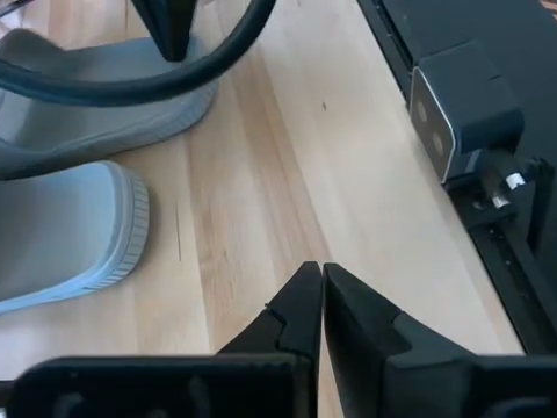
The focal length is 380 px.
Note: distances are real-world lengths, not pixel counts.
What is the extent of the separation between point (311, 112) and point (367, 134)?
0.040 metres

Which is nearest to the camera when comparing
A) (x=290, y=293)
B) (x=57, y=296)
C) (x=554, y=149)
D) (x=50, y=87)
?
(x=290, y=293)

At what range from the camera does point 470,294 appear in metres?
0.166

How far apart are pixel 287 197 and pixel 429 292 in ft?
0.298

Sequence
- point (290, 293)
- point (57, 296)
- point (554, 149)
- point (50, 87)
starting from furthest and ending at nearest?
1. point (57, 296)
2. point (554, 149)
3. point (50, 87)
4. point (290, 293)

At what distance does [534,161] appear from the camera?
0.466 feet

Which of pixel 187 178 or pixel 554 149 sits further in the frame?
pixel 187 178

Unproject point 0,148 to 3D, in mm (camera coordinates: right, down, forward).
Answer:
(-198, -44, 270)

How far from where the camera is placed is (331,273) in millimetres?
96

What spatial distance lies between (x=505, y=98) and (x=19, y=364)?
0.306 metres

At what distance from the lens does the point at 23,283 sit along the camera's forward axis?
238mm

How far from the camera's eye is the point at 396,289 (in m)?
0.178

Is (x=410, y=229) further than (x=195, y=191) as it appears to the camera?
No

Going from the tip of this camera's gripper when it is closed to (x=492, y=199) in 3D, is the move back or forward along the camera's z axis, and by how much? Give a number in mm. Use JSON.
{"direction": "forward", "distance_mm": 45}

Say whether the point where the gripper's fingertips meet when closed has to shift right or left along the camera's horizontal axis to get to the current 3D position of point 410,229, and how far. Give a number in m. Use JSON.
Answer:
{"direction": "right", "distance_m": 0.053}

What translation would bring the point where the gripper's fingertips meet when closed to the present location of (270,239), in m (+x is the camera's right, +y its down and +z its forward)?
(-0.017, -0.003, 0.102)

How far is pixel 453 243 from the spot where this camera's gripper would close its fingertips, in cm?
9.8

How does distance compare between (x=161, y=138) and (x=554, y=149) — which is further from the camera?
(x=161, y=138)

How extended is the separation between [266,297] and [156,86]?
0.123 m

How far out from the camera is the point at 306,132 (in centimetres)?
22.8

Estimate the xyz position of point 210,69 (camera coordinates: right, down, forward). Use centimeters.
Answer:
(-2.1, -4.4, 12.0)

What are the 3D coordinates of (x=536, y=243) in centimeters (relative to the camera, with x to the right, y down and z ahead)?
(11.6, 1.5, 16.4)

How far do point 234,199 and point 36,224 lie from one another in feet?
0.451

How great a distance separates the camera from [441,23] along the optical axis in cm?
22.4

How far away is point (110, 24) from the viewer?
34.5cm

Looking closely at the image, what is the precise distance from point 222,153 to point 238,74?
6.3 cm

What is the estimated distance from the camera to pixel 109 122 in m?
0.265
